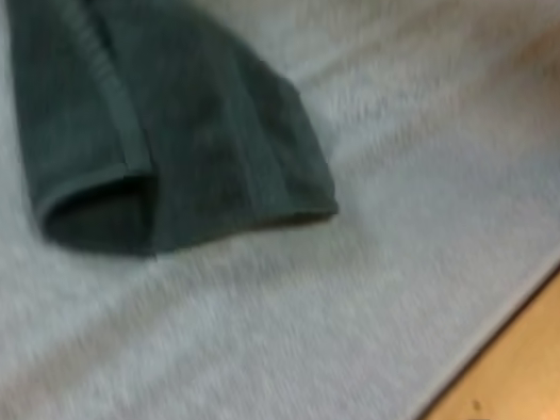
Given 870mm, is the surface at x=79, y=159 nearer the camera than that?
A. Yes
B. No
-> A.
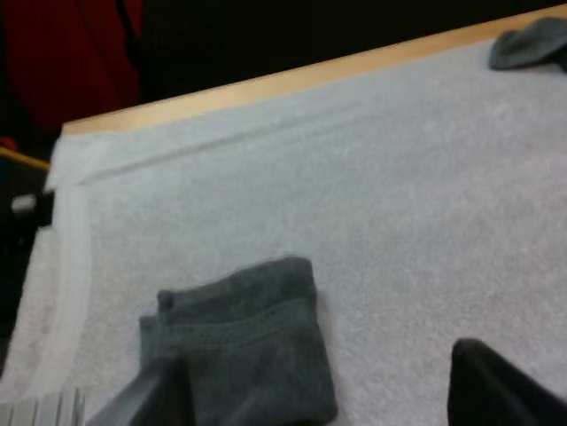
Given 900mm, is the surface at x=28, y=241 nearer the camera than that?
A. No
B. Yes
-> B.
